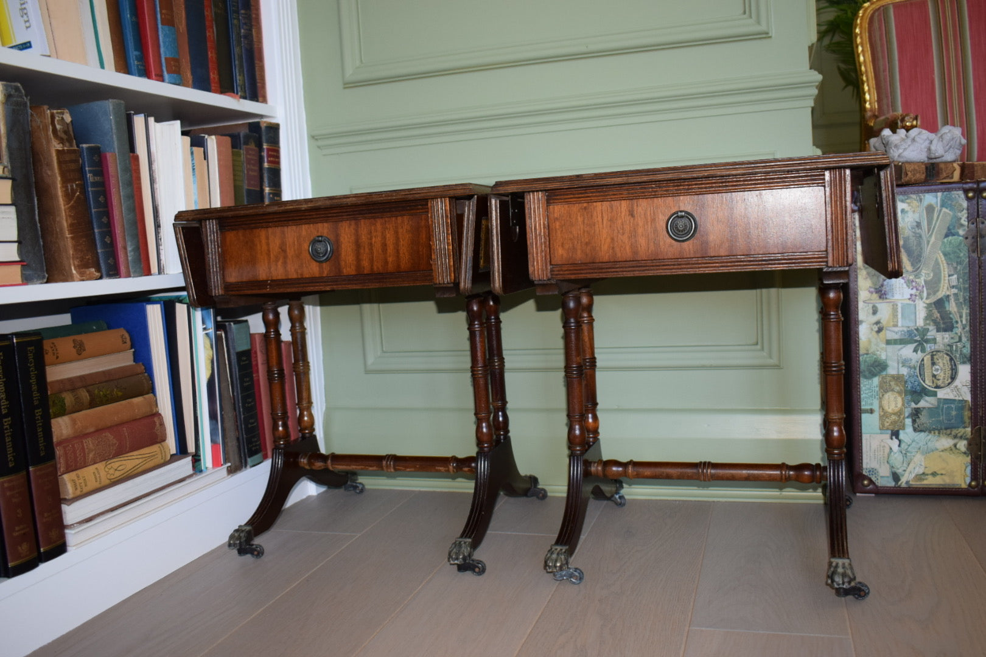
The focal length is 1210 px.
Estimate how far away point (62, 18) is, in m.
1.605
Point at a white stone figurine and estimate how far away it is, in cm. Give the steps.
Pixel: (920, 144)
Opposite edges: (870, 145), (965, 144)
Size in the image = √((965 - 870)² + (145 - 144)²) = 95 px
Actual size ≈ 13.7 cm
Depth = focal length × actual size / size in the image = 1210 × 13.7 / 95 = 174.5 cm
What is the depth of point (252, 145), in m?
1.902
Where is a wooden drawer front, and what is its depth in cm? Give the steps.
Pixel: (711, 232)
Opposite edges: (549, 235), (823, 219)
Size in the image = √((823 - 549)² + (235 - 219)²) = 274 px
Actual size ≈ 34.2 cm
Depth = focal length × actual size / size in the image = 1210 × 34.2 / 274 = 151.0 cm
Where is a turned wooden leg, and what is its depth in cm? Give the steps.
Pixel: (836, 438)
Opposite edges: (830, 273), (842, 595)
Size in the image = √((842 - 830)² + (595 - 273)²) = 322 px
Actual size ≈ 42.2 cm
Depth = focal length × actual size / size in the image = 1210 × 42.2 / 322 = 158.6 cm
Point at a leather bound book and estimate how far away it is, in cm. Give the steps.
Pixel: (38, 445)
Opposite edges: (25, 333), (52, 558)
Size in the image = √((52 - 25)² + (558 - 333)²) = 227 px
Actual size ≈ 28.4 cm
Depth = focal length × actual size / size in the image = 1210 × 28.4 / 227 = 151.4 cm
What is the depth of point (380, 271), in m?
1.614
